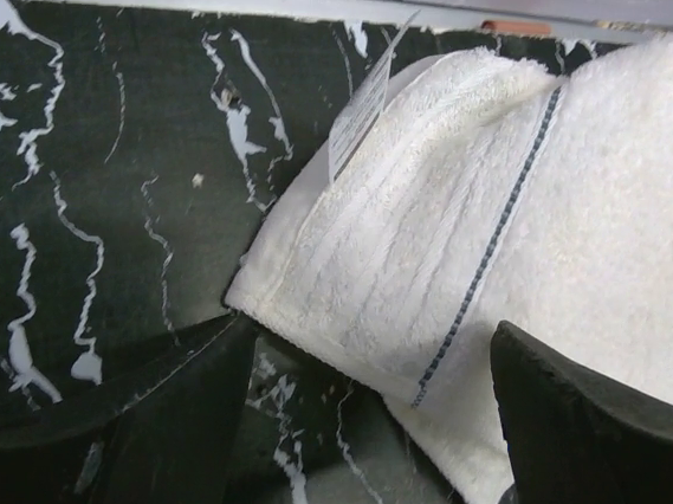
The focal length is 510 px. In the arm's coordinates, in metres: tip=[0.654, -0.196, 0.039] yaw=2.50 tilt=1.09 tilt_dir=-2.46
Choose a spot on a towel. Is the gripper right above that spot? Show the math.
Towel: at (588, 205)
Spot straight below the gripper: (368, 333)
Gap right in the image ≈ 0.063 m
Gap up in the image ≈ 0.039 m
Image right, in the arm's axes = (cos(yaw), sin(yaw)) = (cos(2.50), sin(2.50)) = (-0.801, 0.598)
Image up, in the arm's axes = (-sin(yaw), cos(yaw)) = (-0.598, -0.801)
Move = gap right × image right + gap up × image up = 0.063 × (-0.801, 0.598) + 0.039 × (-0.598, -0.801) = (-0.074, 0.006) m
New position = tip + move = (0.654, -0.196) + (-0.074, 0.006) = (0.580, -0.190) m
Distance to move = √((-0.074)² + 0.006²) = 0.074 m
Lined up (within 0.02 m)? 0.074 ≥ 0.02, so no
